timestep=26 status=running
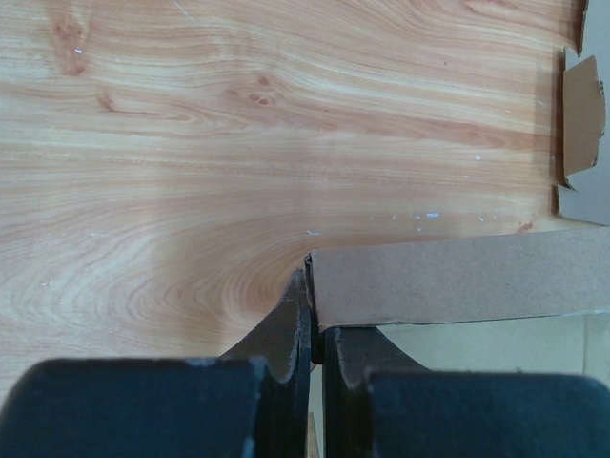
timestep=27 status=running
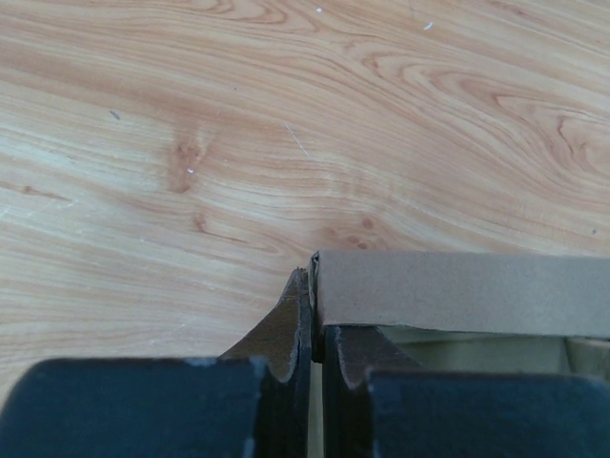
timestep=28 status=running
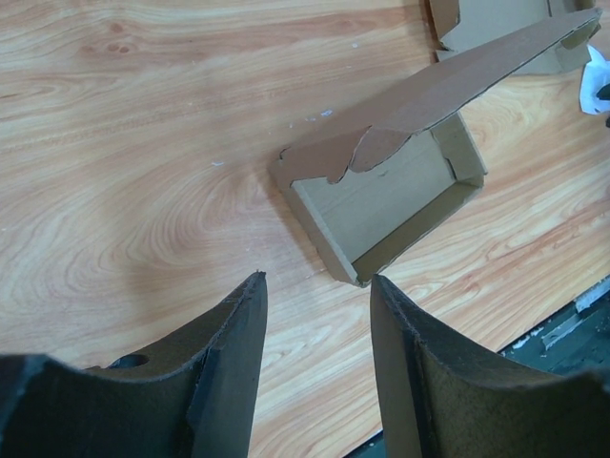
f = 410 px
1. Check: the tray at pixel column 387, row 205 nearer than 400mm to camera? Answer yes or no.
Yes.
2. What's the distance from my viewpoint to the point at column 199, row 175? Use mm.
232mm.
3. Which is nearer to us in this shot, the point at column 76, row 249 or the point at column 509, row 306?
The point at column 76, row 249.
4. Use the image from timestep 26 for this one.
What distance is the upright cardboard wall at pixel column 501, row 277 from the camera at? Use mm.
98mm.
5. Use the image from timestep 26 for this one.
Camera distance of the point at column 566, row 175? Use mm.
267mm.
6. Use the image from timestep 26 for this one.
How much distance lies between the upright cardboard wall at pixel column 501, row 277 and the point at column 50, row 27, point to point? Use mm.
216mm.
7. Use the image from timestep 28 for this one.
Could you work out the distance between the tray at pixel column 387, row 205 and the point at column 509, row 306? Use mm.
142mm.
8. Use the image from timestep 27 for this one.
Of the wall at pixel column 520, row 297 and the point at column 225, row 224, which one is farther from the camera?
The point at column 225, row 224.
